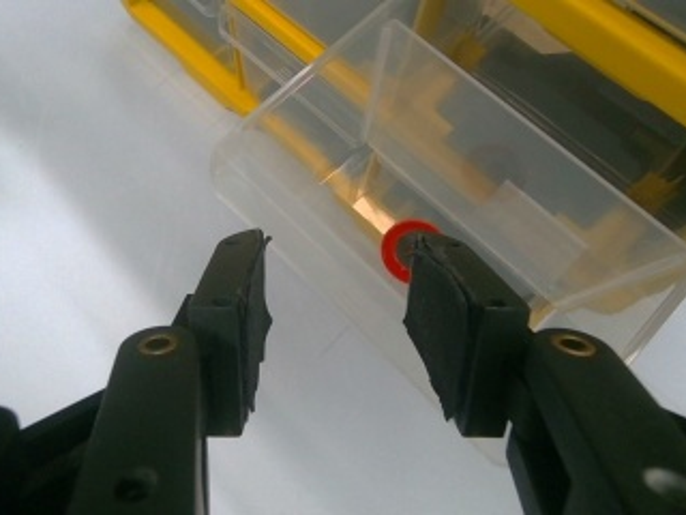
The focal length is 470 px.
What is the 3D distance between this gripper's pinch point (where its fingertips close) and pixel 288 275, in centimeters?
21.4

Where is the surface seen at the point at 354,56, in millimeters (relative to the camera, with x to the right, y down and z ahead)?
(4, -70, 163)

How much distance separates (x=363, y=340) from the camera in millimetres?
316

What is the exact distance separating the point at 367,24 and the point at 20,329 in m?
0.290

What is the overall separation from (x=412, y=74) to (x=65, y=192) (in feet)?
0.913

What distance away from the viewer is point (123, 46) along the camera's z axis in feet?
1.211

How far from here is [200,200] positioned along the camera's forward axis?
334 mm

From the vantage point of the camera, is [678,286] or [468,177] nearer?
[678,286]

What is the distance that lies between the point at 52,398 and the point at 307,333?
169 mm

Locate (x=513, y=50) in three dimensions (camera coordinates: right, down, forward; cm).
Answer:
(8.6, -10.6, 24.6)

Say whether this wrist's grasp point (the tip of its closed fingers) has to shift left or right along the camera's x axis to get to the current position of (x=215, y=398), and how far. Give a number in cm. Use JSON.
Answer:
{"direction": "left", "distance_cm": 2.0}

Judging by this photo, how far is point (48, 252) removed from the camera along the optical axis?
0.309 meters

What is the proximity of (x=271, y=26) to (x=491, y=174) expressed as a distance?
0.147m

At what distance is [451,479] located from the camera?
0.295m

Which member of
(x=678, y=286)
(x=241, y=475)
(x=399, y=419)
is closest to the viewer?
(x=678, y=286)

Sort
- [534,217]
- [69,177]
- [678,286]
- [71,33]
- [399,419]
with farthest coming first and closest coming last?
[71,33], [69,177], [399,419], [534,217], [678,286]

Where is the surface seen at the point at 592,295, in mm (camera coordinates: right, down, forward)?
(90, 14, 177)

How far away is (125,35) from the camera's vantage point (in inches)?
14.66

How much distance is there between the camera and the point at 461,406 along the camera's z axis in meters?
0.084

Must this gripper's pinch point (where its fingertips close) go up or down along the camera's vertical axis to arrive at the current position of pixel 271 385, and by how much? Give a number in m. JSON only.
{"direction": "down", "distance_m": 0.076}

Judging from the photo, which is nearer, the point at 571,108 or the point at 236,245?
the point at 236,245

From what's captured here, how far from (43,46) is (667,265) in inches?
17.34

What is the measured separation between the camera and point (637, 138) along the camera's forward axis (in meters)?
0.236

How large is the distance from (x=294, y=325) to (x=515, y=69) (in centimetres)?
19.9

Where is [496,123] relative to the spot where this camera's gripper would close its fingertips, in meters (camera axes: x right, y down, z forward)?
(0.050, -0.050, 0.042)

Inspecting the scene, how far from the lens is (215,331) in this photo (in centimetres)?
7.5

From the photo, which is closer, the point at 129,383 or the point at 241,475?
the point at 129,383
